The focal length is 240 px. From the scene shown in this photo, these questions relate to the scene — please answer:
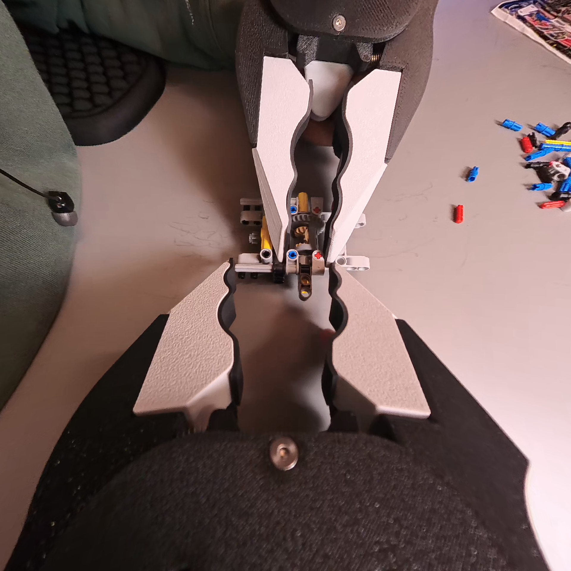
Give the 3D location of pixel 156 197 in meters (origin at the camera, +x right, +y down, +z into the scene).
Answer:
(-0.105, -0.072, 0.194)

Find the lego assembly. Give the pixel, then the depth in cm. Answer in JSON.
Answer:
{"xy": [296, 244], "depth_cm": 15.9}

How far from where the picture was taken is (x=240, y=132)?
220 mm

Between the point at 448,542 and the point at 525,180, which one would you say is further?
the point at 525,180

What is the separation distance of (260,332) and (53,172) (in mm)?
188

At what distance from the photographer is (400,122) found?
0.123 metres

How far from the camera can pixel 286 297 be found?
16.4cm

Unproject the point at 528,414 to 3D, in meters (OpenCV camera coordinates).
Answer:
(0.141, 0.075, 0.139)

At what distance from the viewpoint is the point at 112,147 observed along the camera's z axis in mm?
213

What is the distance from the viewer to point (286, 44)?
11.6cm

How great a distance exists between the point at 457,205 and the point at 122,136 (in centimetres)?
29.5

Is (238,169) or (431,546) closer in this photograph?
(431,546)

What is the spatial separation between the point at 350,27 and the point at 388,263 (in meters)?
0.129

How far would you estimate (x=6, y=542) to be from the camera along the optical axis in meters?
0.118

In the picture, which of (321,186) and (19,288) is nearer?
(19,288)

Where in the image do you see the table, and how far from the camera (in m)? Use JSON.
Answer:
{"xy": [123, 247], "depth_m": 0.178}

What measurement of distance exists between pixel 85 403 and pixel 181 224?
0.148 m

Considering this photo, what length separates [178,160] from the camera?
0.208 m

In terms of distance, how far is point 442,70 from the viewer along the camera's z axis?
252 millimetres
